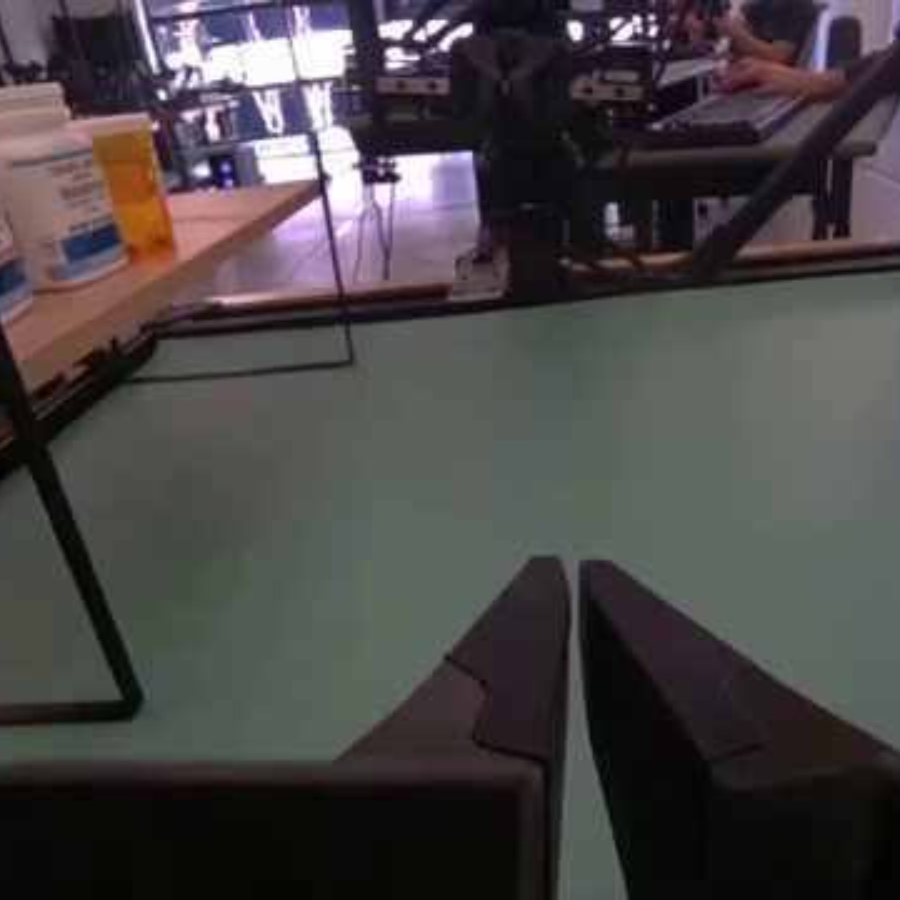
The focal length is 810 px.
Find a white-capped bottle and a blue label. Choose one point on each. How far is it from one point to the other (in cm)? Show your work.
White-capped bottle: pixel (38, 158), depth: about 34.4 cm
Blue label: pixel (96, 248), depth: about 37.7 cm
Difference in the image plane: about 3.2 cm
Depth difference = 37.7 - 34.4 = 3.3 cm
Total distance = sqrt(difference in the image plane^2 + depth difference^2) = sqrt(3.2^2 + 3.3^2) = 4.6 cm
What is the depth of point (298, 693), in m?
0.34
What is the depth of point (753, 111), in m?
1.24
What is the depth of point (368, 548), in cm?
43.0
